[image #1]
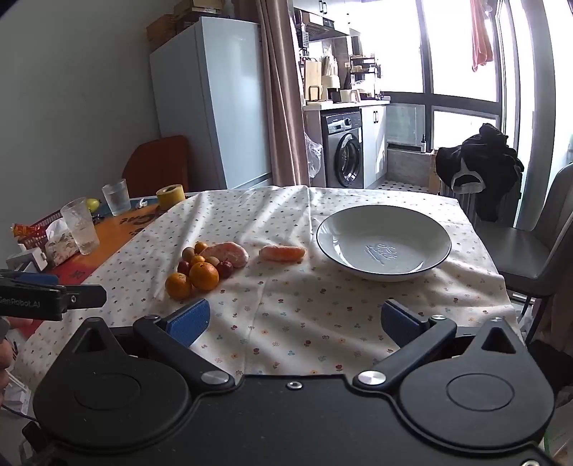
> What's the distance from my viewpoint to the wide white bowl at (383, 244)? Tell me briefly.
The camera is 16.7 in from the wide white bowl at (383, 244).
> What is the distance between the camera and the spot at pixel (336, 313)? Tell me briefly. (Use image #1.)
About 12.4 in from the camera.
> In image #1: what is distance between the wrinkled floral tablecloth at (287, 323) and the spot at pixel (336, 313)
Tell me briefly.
About 2.4 in.
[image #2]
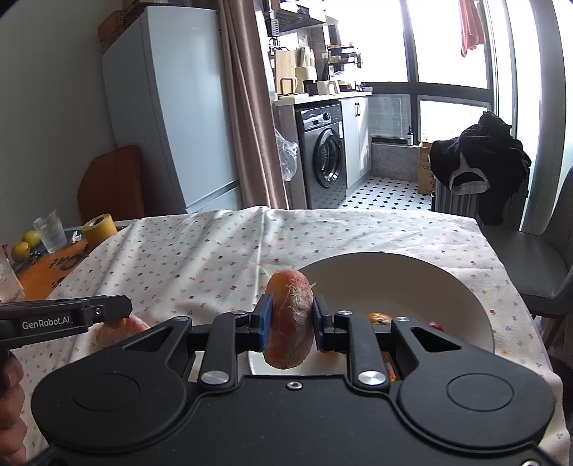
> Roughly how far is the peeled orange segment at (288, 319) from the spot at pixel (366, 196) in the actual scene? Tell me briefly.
Around 89.8 in.
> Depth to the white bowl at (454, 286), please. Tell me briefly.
The white bowl at (454, 286) sits about 8.8 in away.
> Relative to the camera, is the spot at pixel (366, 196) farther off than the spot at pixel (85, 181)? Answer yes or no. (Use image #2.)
Yes.
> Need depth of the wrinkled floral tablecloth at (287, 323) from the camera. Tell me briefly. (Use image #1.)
About 12.0 in from the camera.
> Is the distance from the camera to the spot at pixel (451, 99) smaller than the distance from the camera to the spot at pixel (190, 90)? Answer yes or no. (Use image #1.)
No.
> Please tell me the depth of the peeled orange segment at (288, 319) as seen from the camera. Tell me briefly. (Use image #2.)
4.7 in, roughly.
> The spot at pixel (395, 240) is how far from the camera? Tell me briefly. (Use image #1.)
Depth: 16.9 in.
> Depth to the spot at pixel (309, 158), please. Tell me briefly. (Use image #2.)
Approximately 65.4 in.
